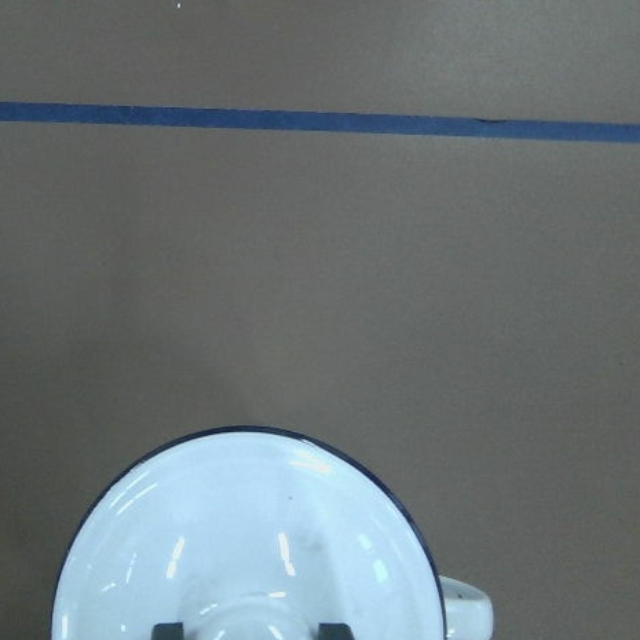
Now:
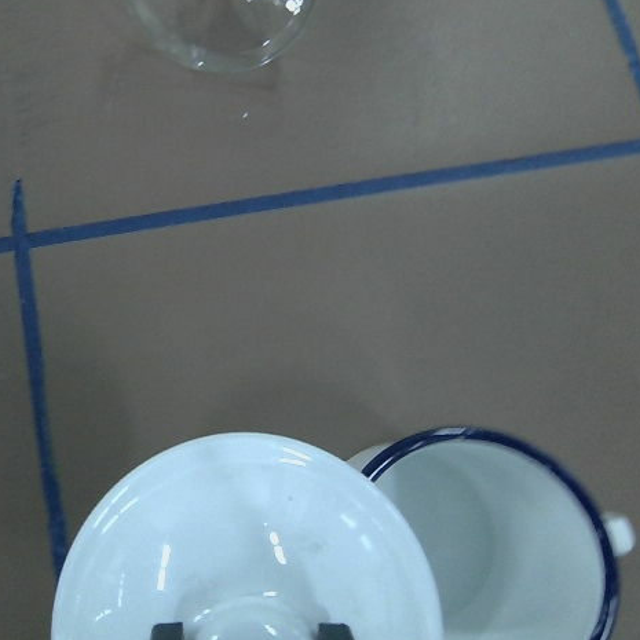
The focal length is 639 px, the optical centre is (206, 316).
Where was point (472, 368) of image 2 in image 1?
[381, 369]
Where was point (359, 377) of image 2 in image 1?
[238, 352]
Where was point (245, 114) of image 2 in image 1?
[177, 7]
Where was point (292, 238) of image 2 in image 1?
[197, 167]
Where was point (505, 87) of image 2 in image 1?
[506, 34]
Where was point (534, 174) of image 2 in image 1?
[517, 146]
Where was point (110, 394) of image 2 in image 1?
out of view
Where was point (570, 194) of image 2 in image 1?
[557, 180]
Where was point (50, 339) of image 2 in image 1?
out of view
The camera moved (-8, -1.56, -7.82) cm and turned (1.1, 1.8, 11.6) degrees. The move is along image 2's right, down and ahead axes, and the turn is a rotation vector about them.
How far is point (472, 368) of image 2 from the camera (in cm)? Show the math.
Match in image 1: (381, 369)
Lens distortion: small
With the camera's turn undone = (381, 369) rotated by (-1.1, -1.8, -11.6) degrees = (368, 347)
Shift in x = 368 - 472 = -104 px
Pixels from centre = 368 - 206 = 162 px
Depth = (focal length * move right - pixels from centre * move ahead) / shift = (639 * (-8) - 162 * (-7.82)) / (-104) = (-5112 - (-1266.84)) / (-104) = -3845.16 / (-104) = 37.0 cm
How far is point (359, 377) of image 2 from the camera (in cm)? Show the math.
Match in image 1: (238, 352)
Lens distortion: small
With the camera's turn undone = (238, 352) rotated by (-1.1, -1.8, -11.6) degrees = (226, 359)
Shift in x = 226 - 359 = -133 px
Pixels from centre = 226 - 206 = 20 px
Depth = (focal length * move right - pixels from centre * move ahead) / shift = (639 * (-8) - 20 * (-7.82)) / (-133) = (-5112 - (-156.4)) / (-133) = -4955.6 / (-133) = 37.3 cm
